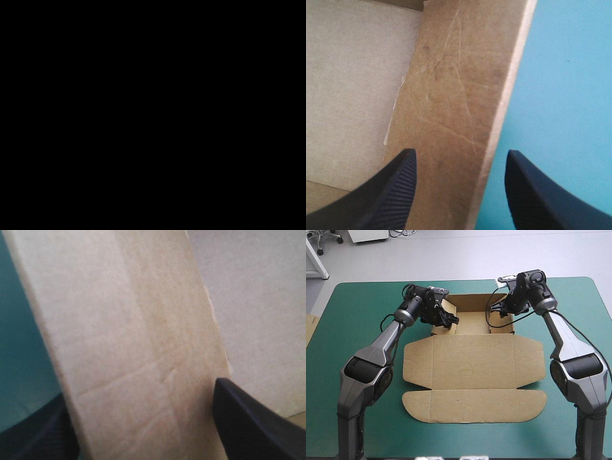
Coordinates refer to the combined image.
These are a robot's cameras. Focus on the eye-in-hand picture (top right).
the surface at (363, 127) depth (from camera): 8.8 in
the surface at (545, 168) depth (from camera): 8.6 in
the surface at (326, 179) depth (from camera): 9.0 in
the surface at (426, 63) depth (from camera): 6.7 in
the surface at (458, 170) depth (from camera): 4.2 in
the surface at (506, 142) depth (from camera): 8.7 in
